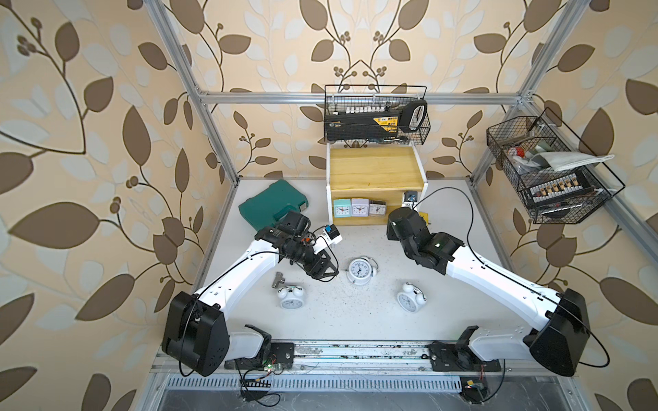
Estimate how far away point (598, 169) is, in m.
0.68
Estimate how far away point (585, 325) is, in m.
0.44
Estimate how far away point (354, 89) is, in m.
0.93
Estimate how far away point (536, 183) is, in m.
0.73
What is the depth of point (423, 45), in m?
0.81
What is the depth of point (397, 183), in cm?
76.0
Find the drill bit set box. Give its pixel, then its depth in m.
(575, 185), 0.659 m
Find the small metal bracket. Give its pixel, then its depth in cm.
(278, 283), 89.5 cm
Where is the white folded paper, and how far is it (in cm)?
(557, 161), 64.8 cm
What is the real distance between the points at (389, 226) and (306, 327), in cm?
44.3
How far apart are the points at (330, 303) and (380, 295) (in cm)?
17.6
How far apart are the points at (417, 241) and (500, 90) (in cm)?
74.2
